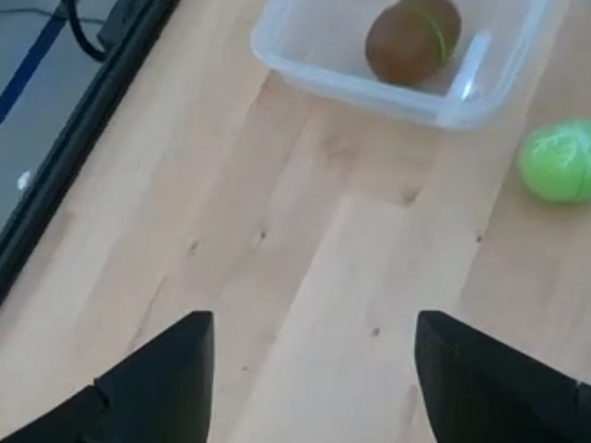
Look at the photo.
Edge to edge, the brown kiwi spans 0.07 m.
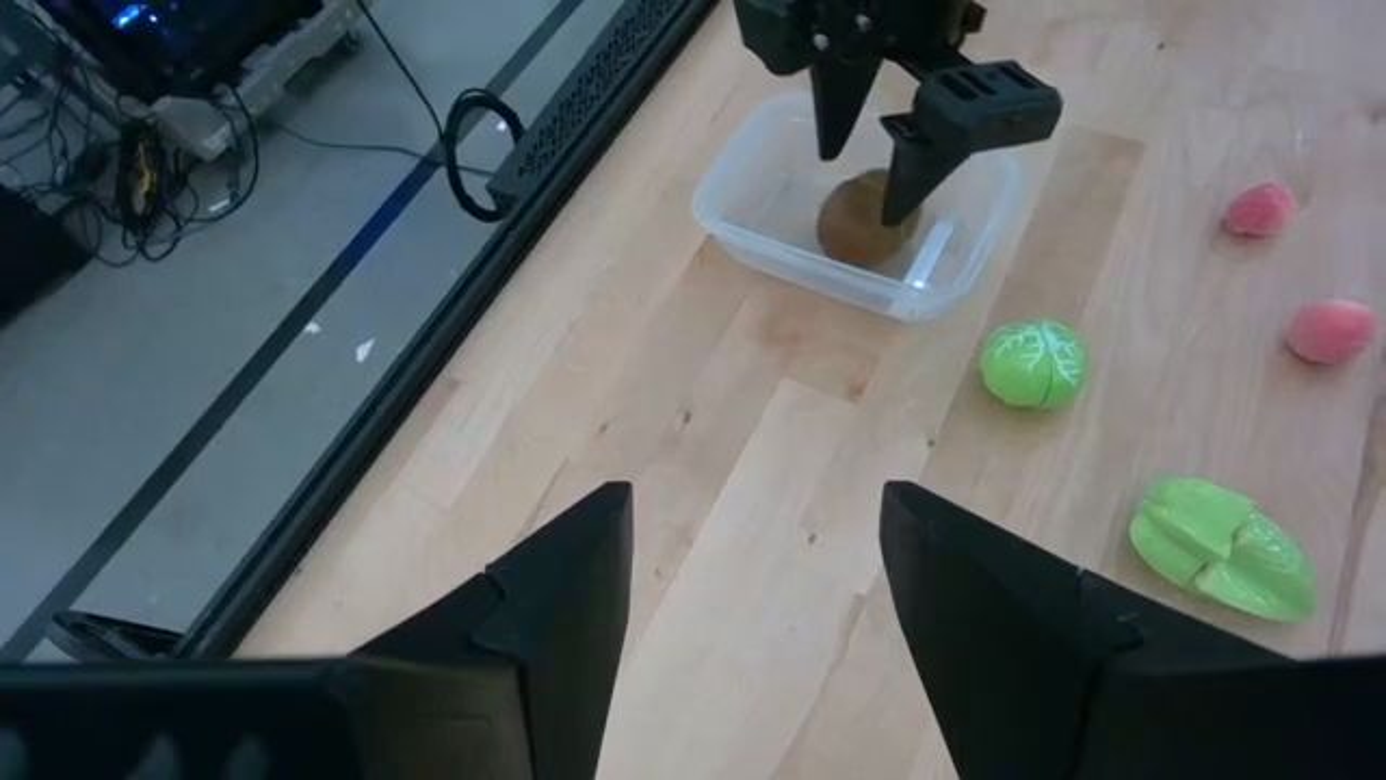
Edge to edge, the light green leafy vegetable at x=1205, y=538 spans 0.04 m.
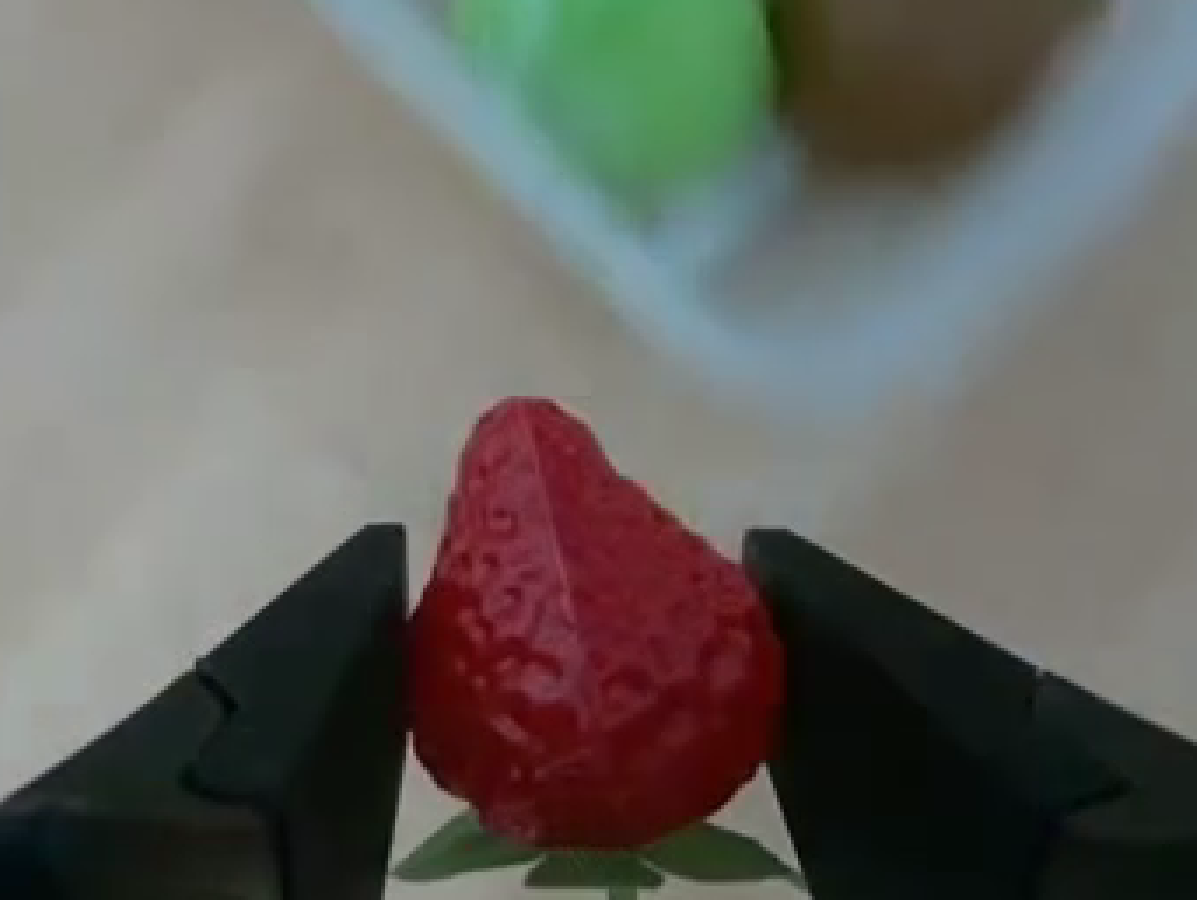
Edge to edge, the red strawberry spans 0.03 m.
